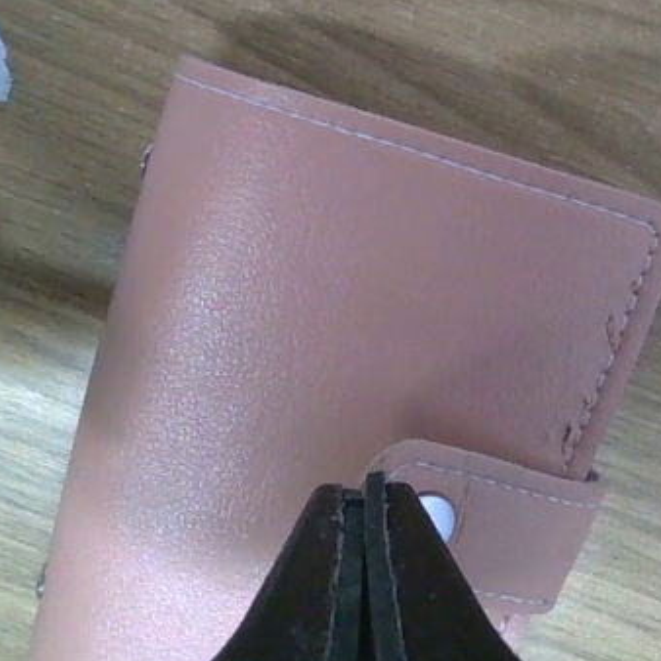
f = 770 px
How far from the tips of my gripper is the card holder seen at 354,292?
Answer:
3.1 cm
